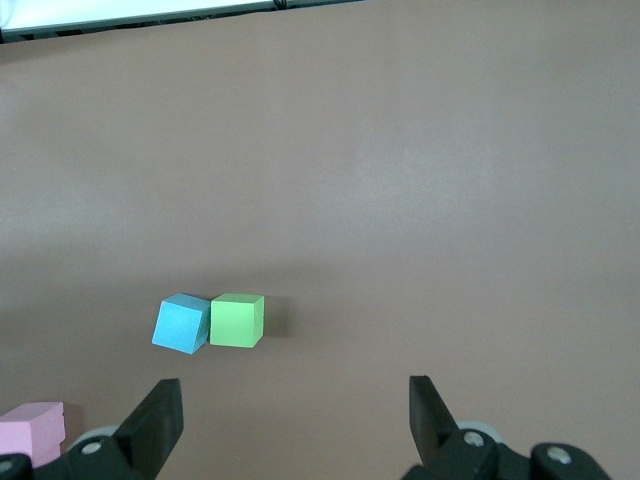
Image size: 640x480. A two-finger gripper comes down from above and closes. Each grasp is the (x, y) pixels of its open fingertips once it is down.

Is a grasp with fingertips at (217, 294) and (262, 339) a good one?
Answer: Yes

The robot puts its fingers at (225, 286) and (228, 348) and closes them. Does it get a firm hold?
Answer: Yes

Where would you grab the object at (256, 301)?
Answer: [[217, 294], [260, 341]]

